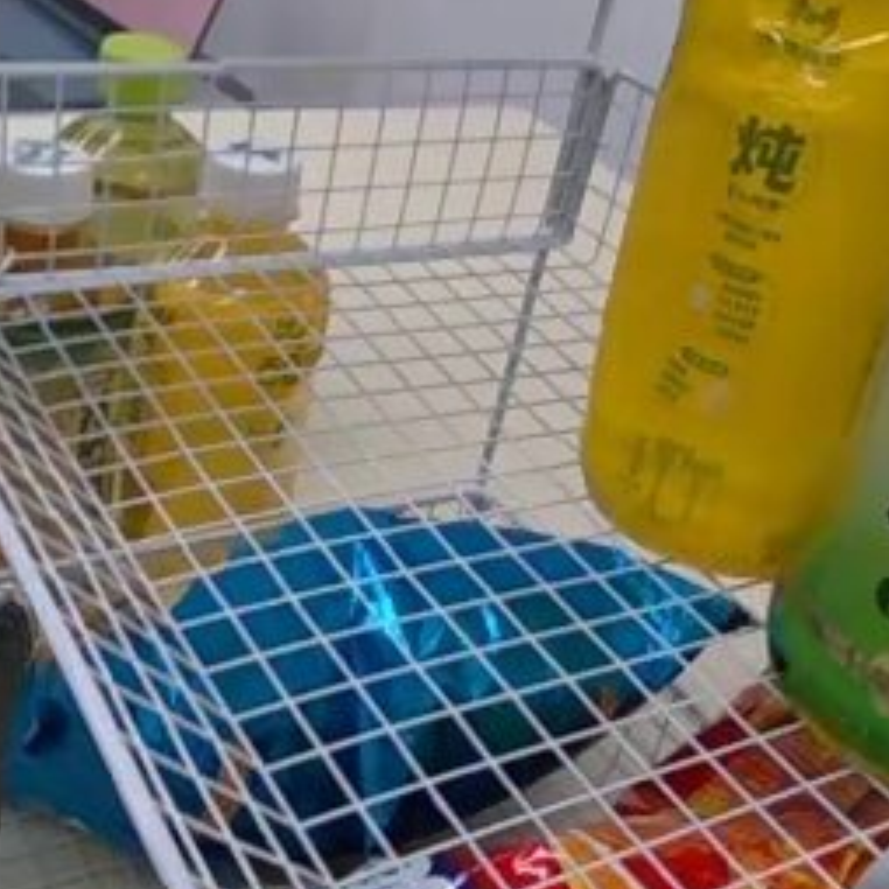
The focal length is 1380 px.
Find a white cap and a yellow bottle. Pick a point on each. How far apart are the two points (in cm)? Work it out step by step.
White cap: pixel (246, 187), depth: about 39.2 cm
Yellow bottle: pixel (838, 29), depth: about 22.2 cm
Offset in the image plane: about 11.5 cm
Depth offset = 39.2 - 22.2 = 17.0 cm
Total distance = sqrt(offset in the image plane^2 + depth offset^2) = sqrt(11.5^2 + 17.0^2) = 20.5 cm
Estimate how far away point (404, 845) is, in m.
0.322
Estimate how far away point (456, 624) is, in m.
0.319
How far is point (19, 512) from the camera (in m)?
0.209
